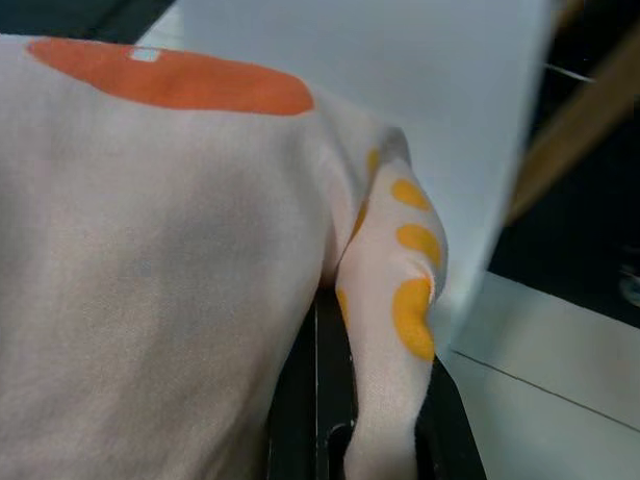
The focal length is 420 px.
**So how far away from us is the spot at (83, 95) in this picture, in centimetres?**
7.4 cm

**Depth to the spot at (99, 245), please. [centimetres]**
6.5 cm

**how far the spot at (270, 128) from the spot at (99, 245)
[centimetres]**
3.9 cm

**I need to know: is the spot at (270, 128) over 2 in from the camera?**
yes

